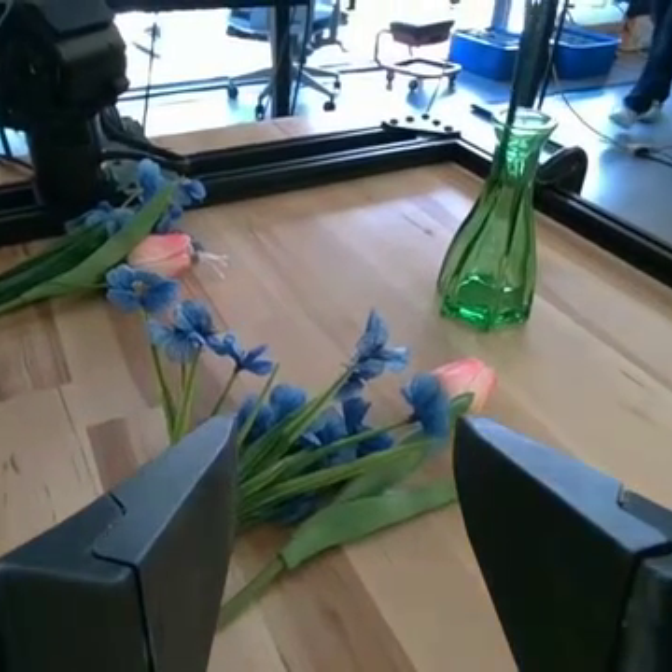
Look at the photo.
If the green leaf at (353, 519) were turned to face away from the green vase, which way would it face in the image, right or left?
left
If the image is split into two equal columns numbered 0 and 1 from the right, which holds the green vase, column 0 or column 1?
column 0
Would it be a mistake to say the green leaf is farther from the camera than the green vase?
yes
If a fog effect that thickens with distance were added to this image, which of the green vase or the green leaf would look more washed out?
the green vase
